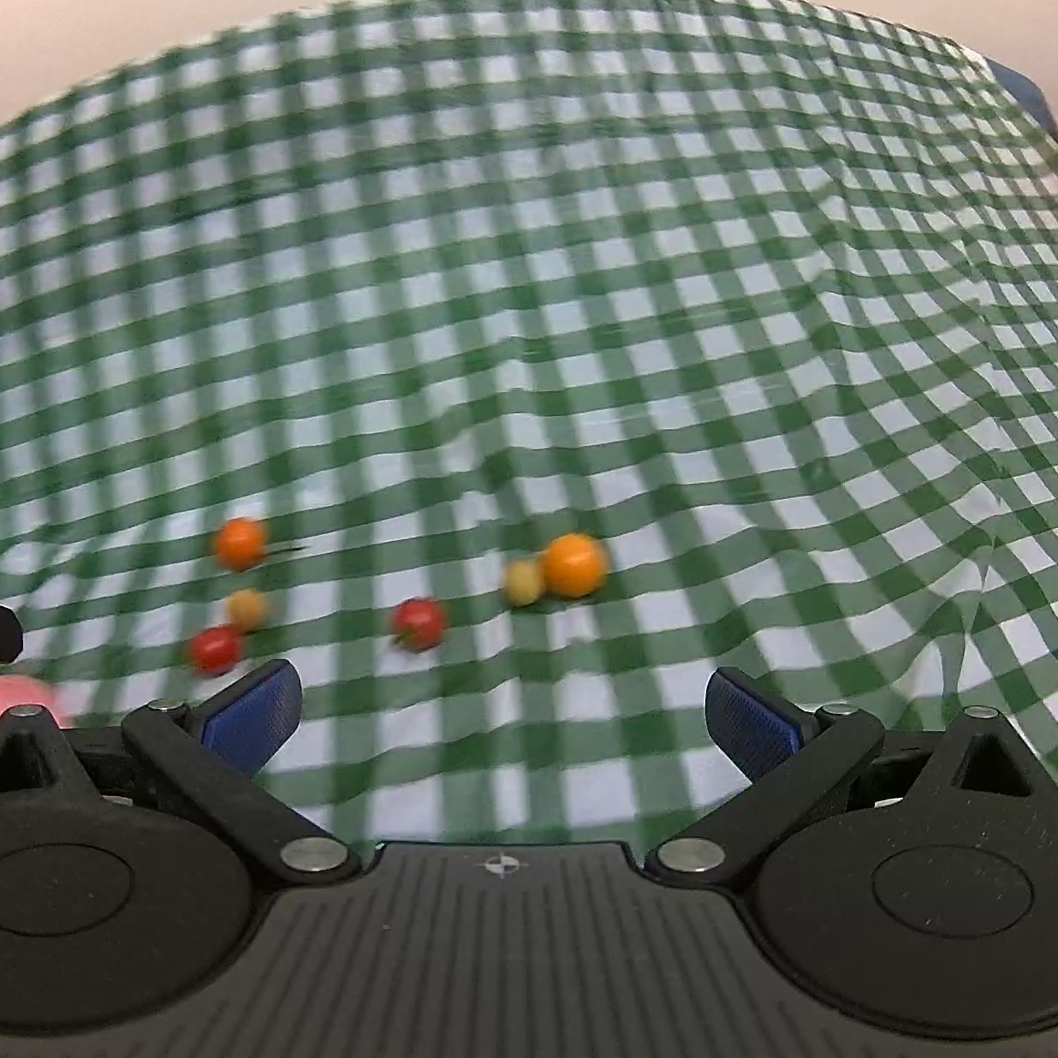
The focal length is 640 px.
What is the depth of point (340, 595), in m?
0.41
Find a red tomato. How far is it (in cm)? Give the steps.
Pixel: (418, 623)
Edges: (391, 624), (445, 624)
Size in the image = 445 − 391 = 54 px
Real size ≈ 3.2 cm
Depth = focal length × real size ÷ size in the image = 640 × 3.2 ÷ 54 = 37.9 cm
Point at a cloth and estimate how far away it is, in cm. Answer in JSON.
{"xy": [746, 290], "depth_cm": 51.3}
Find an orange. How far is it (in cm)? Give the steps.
Pixel: (575, 561)
Edges: (569, 533), (579, 597)
Size in the image = √((579 − 569)² + (597 − 533)²) = 65 px
Real size ≈ 3.9 cm
Depth = focal length × real size ÷ size in the image = 640 × 3.9 ÷ 65 = 38.4 cm
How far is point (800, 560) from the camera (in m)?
0.36
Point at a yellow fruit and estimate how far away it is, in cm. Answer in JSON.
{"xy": [522, 573], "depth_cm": 39.3}
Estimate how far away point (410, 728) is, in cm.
32.0
